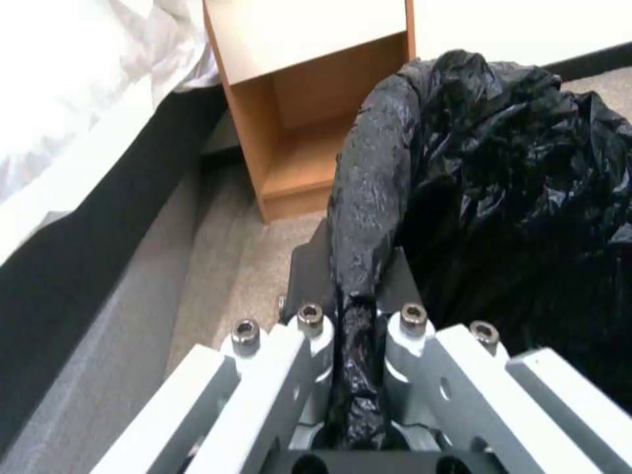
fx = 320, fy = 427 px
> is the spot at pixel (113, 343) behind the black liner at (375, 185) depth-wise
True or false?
true
